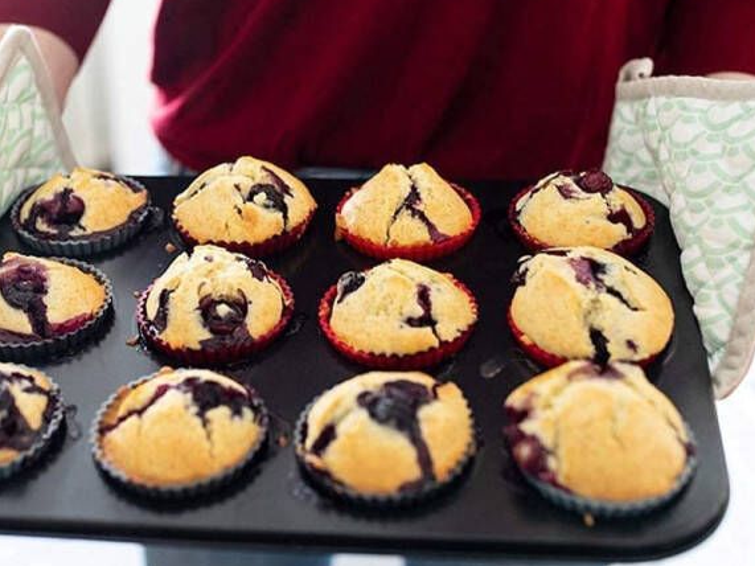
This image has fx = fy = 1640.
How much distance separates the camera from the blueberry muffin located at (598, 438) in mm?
Approximately 677 millimeters
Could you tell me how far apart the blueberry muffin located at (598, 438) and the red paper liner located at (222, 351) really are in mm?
Approximately 184 millimeters
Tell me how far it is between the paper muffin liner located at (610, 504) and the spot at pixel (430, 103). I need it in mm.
Approximately 264 millimeters
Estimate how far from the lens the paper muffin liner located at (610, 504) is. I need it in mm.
Approximately 666 millimeters
